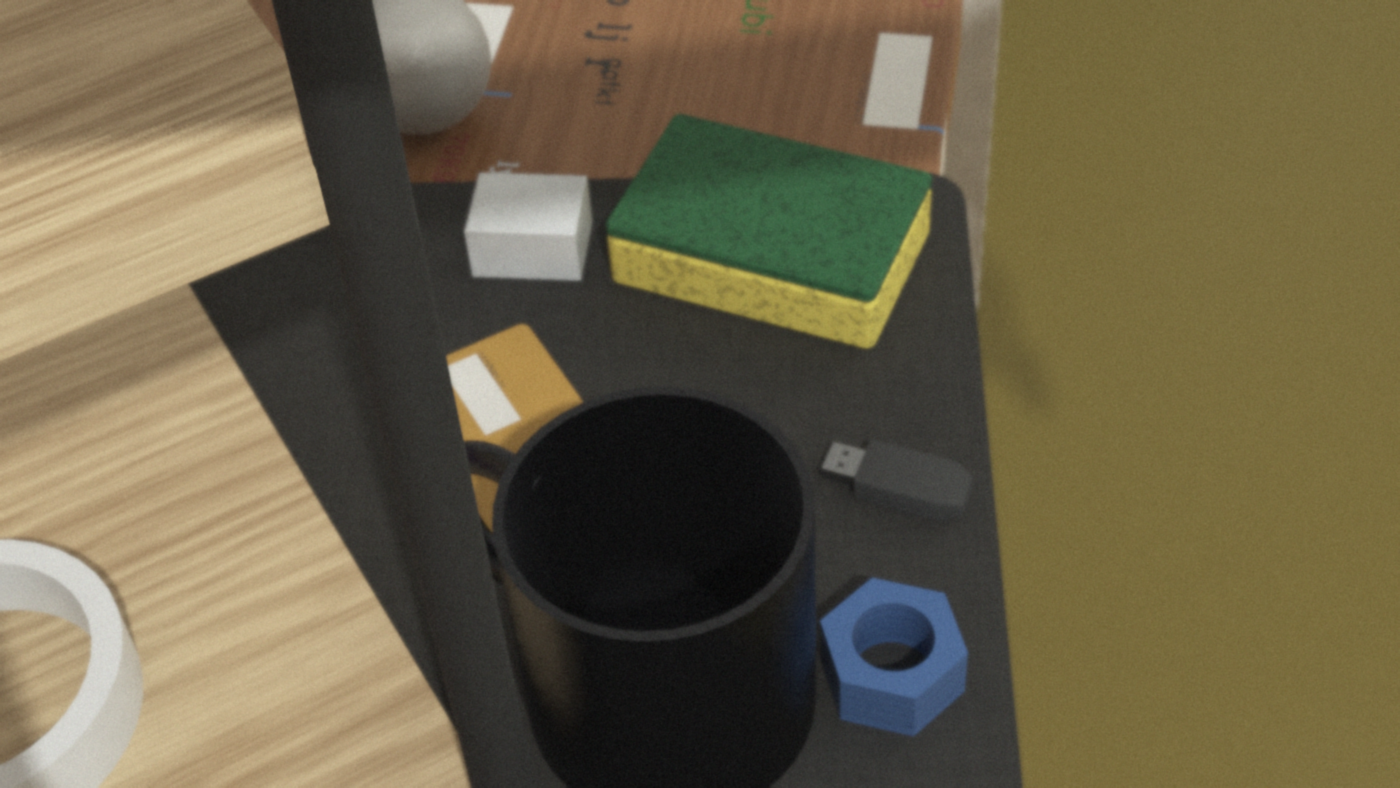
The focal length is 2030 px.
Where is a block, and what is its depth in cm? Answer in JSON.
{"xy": [529, 226], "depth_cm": 71.5}
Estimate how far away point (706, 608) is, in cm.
62.7
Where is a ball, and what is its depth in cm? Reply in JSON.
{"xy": [433, 61], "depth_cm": 74.8}
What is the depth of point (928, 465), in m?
0.652
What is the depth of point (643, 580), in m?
0.633
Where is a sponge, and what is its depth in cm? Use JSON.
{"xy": [771, 228], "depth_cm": 70.1}
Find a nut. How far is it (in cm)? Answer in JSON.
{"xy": [898, 623], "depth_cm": 61.2}
